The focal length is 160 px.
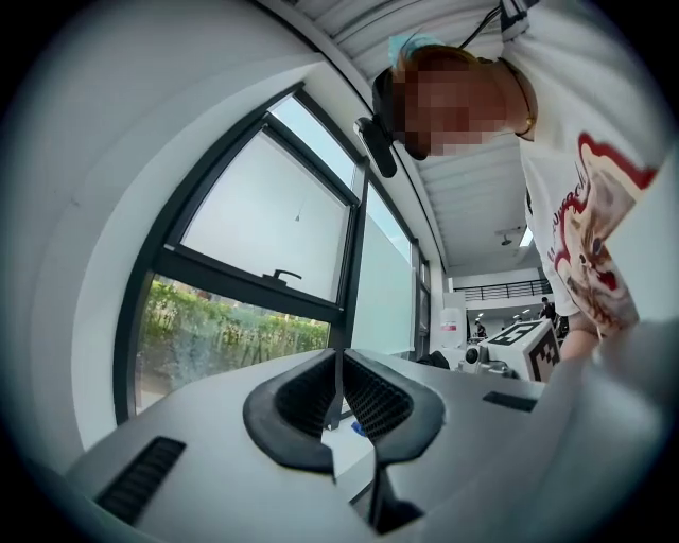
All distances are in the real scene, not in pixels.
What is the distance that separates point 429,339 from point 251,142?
3.563 metres

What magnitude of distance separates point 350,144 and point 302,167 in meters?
0.839

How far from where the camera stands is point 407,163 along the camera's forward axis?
1.526 m

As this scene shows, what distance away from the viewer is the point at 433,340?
261.3 cm

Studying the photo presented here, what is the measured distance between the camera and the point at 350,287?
94.5 centimetres

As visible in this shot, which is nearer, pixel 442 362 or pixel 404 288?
pixel 442 362

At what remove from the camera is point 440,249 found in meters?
3.057

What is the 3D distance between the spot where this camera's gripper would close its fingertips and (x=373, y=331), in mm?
1271

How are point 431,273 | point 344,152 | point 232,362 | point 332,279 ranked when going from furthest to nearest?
point 431,273, point 344,152, point 332,279, point 232,362

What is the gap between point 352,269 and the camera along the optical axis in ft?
3.229

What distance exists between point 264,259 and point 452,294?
128.31 inches

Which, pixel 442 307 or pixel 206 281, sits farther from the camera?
pixel 442 307

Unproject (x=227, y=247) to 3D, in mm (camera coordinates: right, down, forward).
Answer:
(-421, -82, 522)

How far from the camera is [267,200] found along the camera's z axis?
0.674 meters

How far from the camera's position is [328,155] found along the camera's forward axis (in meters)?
1.110

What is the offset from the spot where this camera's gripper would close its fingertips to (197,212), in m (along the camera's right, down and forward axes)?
(-0.512, -0.255, 0.326)

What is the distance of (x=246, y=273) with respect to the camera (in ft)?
1.790

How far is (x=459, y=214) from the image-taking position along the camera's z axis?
2265 millimetres

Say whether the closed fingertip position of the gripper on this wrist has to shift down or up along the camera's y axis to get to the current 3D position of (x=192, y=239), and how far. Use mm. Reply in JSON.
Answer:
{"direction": "up", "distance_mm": 157}

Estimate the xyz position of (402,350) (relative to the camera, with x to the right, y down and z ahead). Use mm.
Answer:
(762, 996, 1764)

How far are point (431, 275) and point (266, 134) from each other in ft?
11.639

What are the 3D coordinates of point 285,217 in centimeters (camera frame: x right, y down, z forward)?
(-26.9, -25.5, 74.4)

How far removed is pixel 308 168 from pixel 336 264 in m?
0.633

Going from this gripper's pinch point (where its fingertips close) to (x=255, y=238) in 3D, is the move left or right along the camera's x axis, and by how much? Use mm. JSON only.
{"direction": "left", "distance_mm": 362}

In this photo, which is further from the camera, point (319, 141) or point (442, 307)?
point (442, 307)

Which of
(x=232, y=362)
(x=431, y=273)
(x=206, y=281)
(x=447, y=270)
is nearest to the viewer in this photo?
(x=206, y=281)

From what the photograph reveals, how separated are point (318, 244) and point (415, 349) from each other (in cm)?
209.6
